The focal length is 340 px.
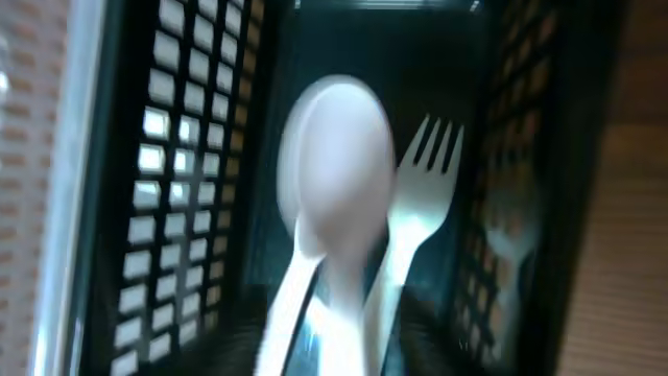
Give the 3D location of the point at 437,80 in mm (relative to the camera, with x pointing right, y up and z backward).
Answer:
(48, 47, -152)

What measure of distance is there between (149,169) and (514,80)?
14.7 cm

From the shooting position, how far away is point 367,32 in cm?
15.8

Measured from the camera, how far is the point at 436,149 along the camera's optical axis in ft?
0.501

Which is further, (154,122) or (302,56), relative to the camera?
(302,56)

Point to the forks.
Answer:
(420, 198)

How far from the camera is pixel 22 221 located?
182mm

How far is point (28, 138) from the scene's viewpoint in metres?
0.179

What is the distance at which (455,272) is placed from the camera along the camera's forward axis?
0.151m

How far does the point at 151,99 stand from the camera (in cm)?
10.8

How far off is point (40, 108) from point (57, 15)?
52mm

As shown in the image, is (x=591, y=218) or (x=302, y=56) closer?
(x=591, y=218)

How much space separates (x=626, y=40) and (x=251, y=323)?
175 mm

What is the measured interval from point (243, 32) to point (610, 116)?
15.6cm

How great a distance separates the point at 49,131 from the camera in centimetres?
18.7

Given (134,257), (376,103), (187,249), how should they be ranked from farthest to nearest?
1. (376,103)
2. (187,249)
3. (134,257)

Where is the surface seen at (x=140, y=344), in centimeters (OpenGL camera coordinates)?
(-6.7, -5.5, -11.8)

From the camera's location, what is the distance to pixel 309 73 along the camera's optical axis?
0.540 ft
